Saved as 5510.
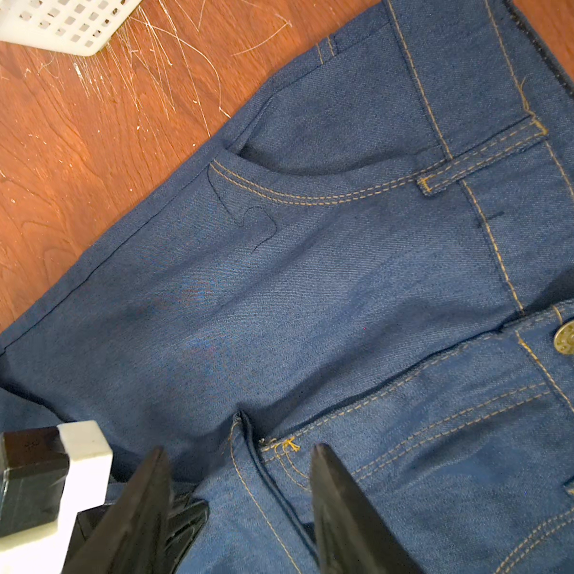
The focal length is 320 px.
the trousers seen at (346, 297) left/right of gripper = Right
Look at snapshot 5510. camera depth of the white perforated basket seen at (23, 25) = 201 millimetres
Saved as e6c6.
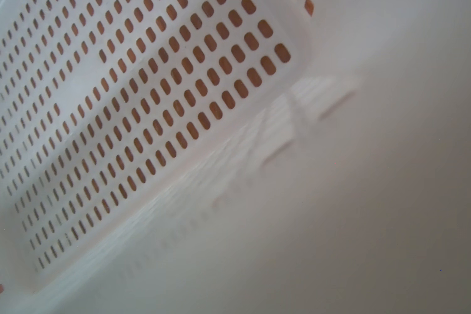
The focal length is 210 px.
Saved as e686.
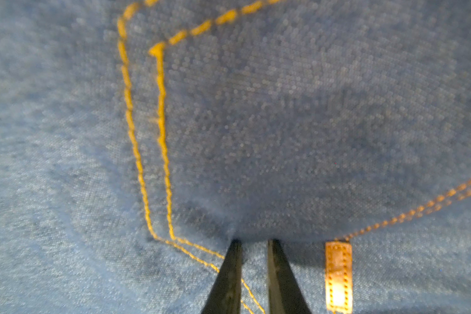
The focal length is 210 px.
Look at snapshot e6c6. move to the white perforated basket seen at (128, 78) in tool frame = Left 84 millimetres / up 54 millimetres / forward 79 millimetres
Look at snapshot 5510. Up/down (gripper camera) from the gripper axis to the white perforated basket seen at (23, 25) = Up
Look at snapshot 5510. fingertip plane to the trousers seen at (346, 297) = 115 millimetres
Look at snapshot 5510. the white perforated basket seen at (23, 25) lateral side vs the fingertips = Left
